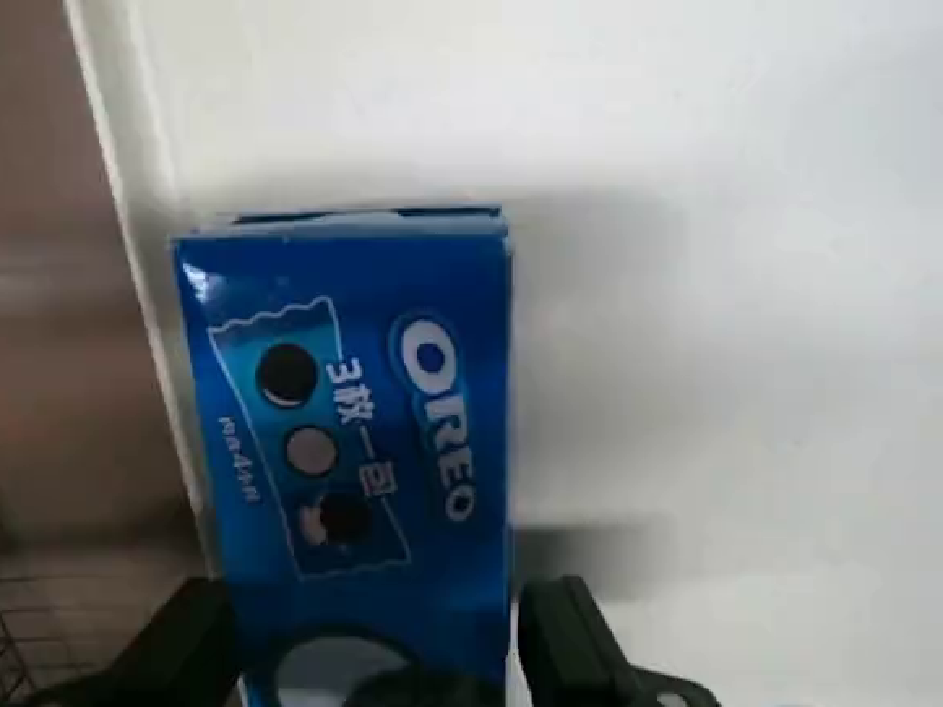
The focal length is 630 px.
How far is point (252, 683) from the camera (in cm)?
14.1
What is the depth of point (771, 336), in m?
0.160
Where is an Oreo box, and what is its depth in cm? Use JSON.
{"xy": [349, 333], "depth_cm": 11.1}
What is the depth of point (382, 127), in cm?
15.1
